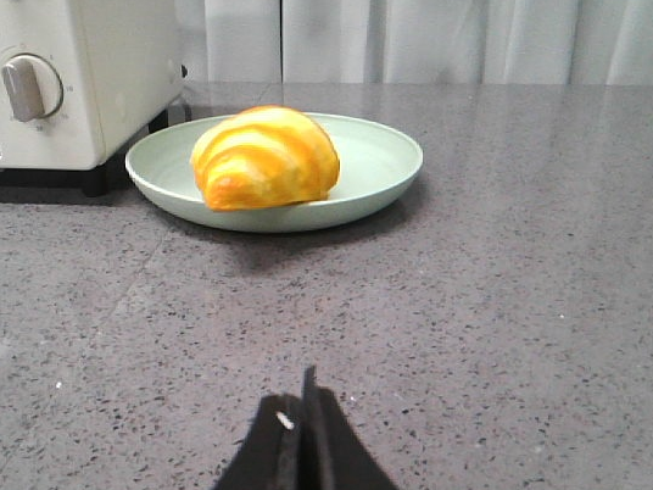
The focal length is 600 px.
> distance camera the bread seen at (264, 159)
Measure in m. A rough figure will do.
0.30 metres
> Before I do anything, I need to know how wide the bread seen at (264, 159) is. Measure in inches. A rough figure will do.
3 inches
